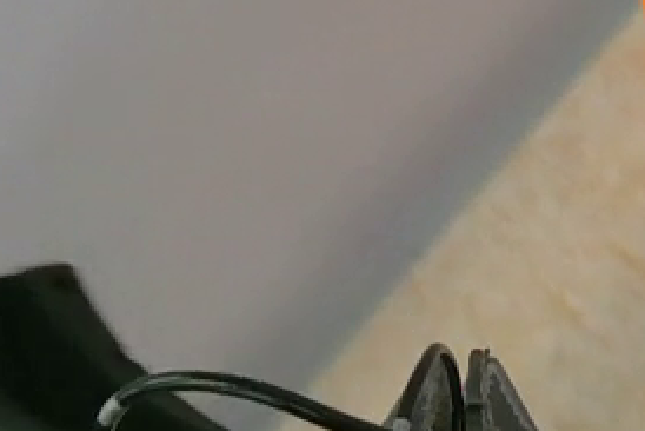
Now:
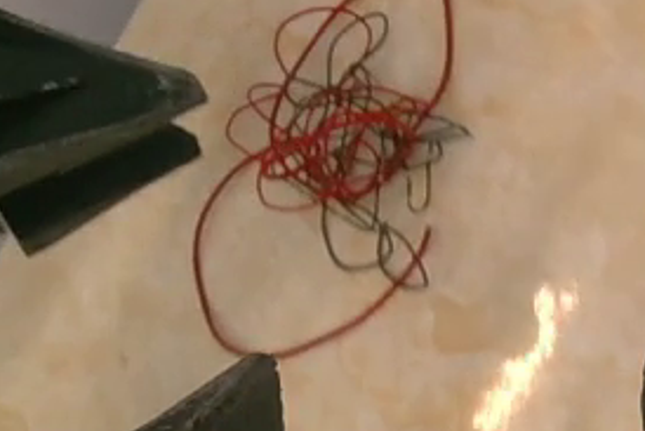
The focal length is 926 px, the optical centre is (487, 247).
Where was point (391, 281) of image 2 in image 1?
out of view
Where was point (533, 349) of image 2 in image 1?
out of view
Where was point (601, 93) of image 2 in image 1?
out of view
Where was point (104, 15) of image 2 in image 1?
[406, 236]
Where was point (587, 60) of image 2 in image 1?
out of view
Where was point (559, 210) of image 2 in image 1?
out of view
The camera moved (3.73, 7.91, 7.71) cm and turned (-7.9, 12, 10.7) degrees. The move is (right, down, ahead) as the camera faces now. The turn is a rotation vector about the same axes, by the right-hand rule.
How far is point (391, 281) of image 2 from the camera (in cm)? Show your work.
Match in image 1: out of view, so can't triangulate
Depth by eye ≈ 46.5 cm
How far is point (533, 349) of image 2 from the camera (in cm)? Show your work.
Match in image 1: out of view, so can't triangulate
Depth by eye ≈ 42.4 cm
